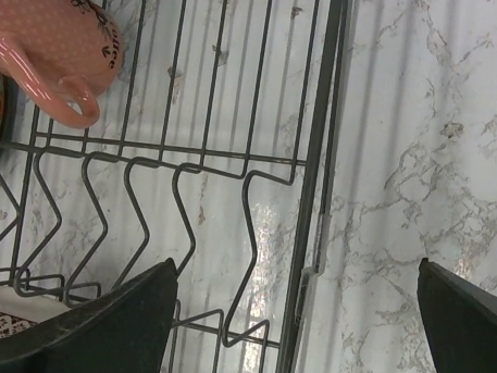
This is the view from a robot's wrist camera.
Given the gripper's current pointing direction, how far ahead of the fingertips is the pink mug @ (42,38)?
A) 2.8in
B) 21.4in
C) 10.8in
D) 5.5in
D)
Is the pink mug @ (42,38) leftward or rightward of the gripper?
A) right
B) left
B)
